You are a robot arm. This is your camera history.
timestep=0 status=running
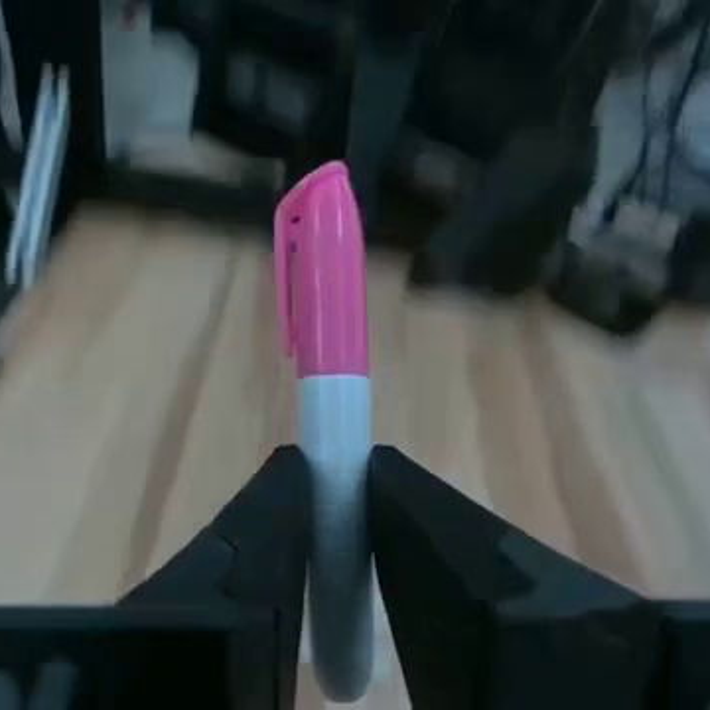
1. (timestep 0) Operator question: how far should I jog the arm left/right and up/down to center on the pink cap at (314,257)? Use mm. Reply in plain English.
Adjust 4 millimeters to the left and 34 millimeters up.
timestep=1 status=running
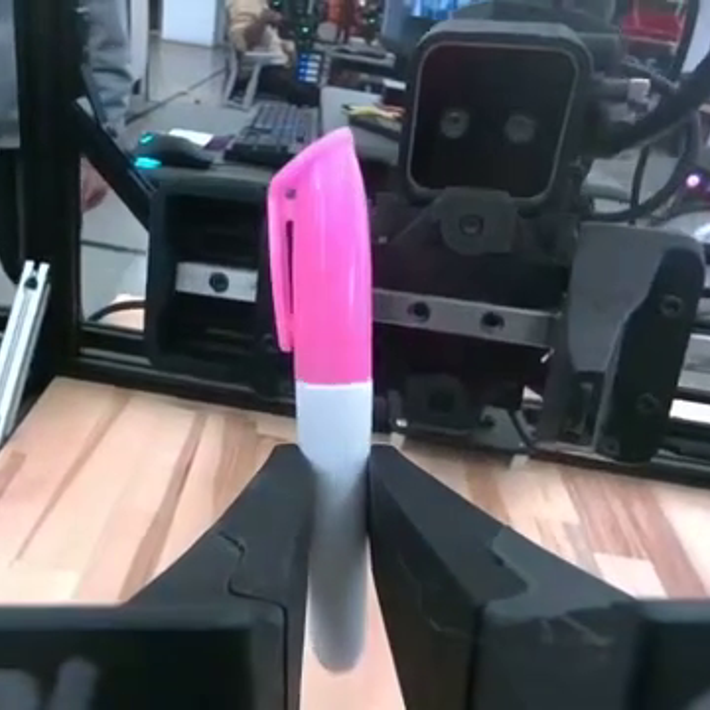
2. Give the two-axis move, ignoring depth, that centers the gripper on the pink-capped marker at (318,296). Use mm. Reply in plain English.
Just 4 millimeters to the left and 29 millimeters up.
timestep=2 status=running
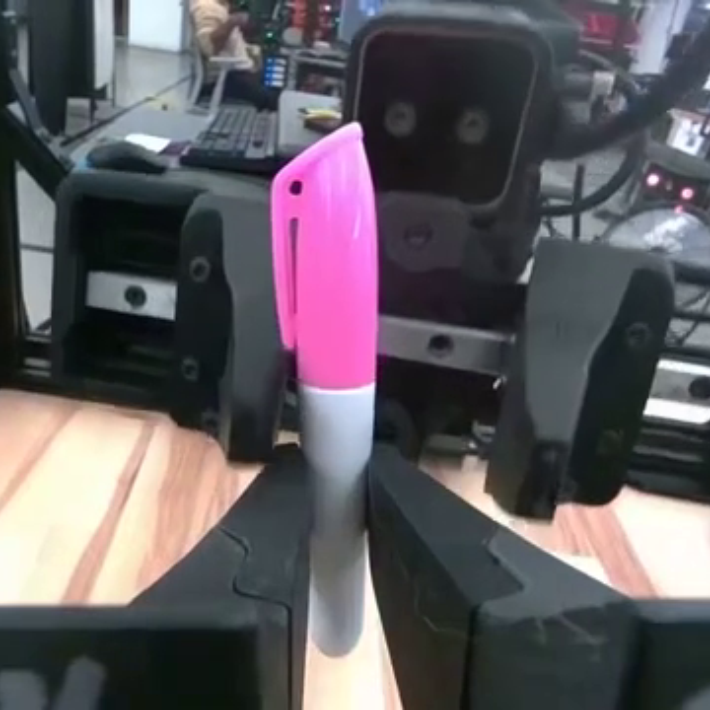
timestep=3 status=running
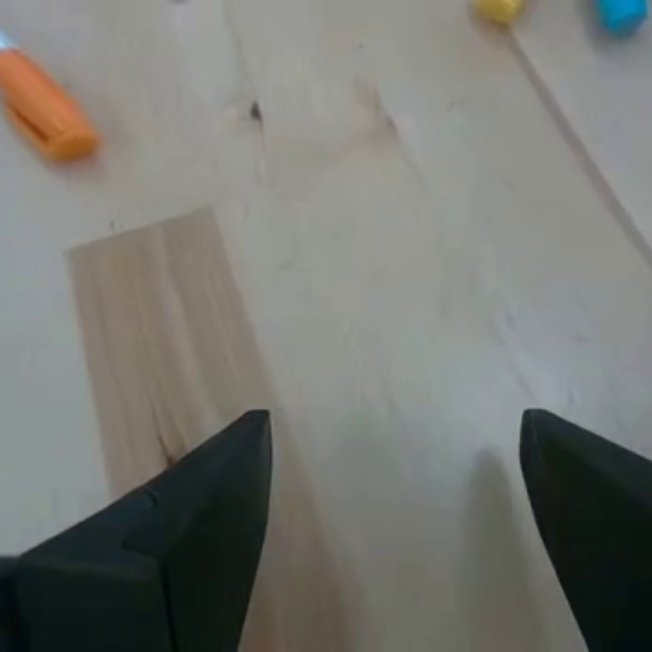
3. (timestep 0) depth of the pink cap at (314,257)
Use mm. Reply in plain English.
Estimated at 106 millimeters.
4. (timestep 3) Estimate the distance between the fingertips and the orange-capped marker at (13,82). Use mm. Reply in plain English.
That's about 135 millimeters.
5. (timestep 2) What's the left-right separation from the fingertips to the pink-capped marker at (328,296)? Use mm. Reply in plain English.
Should be 3 millimeters to the left.
